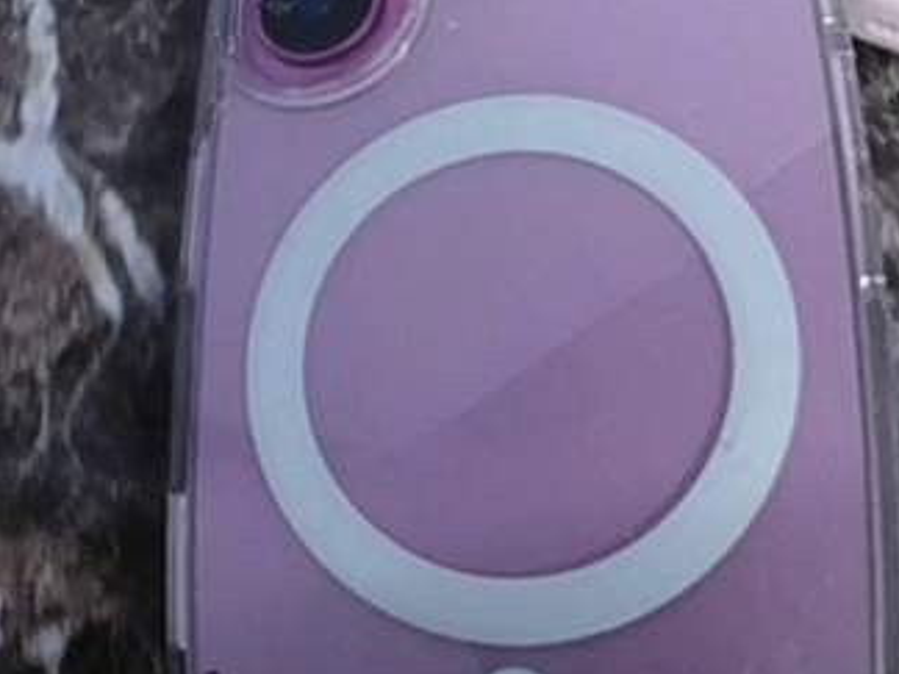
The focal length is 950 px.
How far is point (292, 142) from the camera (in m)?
0.101
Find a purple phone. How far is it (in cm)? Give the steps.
Position in the image: (528, 425)
Endpoints: (178, 345), (880, 345)
Size in the image = 880 - 178 = 702 px
True size ≈ 7.2 cm
Distance from the camera = focal length · true size / size in the image = 950 · 7.2 / 702 = 9.7 cm
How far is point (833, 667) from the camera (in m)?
0.079
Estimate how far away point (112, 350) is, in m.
0.109
